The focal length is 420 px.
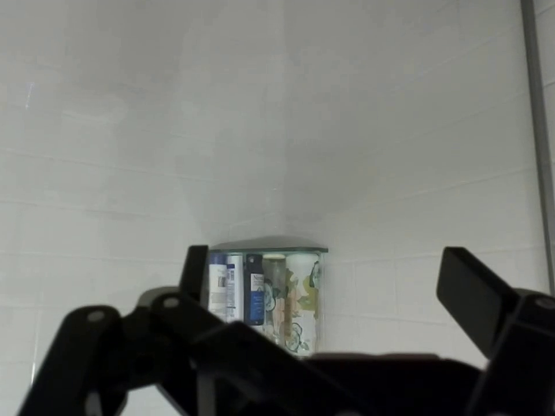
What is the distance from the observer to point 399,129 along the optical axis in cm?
87.6

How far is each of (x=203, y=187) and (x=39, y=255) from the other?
0.432m

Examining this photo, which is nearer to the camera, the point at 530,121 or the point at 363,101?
the point at 530,121

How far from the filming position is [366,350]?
88.1 centimetres

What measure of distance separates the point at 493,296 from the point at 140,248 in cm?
100.7

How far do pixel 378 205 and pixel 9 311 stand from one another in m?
0.822

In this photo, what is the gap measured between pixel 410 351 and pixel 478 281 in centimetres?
71.8

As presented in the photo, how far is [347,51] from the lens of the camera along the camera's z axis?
3.390 ft

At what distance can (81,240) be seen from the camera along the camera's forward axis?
98.2 cm

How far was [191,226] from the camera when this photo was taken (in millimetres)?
1119

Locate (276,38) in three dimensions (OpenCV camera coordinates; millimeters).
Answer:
(-3, -433, 1087)

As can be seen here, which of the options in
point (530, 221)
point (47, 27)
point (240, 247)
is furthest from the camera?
point (240, 247)

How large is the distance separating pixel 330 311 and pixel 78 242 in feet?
2.011

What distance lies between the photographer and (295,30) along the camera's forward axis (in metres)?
1.092

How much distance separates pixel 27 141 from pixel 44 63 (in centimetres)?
18.0

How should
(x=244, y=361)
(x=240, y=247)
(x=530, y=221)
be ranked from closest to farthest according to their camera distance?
(x=244, y=361), (x=530, y=221), (x=240, y=247)

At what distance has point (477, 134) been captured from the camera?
2.383 feet

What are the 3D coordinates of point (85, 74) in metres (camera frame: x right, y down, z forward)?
(-0.451, -0.313, 0.969)

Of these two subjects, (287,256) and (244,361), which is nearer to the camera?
(244,361)

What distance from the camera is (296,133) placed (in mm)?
1143

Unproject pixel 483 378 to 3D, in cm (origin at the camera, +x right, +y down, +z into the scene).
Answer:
(3.8, 3.2, 8.2)

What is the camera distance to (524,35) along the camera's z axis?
2.224 feet

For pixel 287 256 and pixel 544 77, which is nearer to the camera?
pixel 544 77
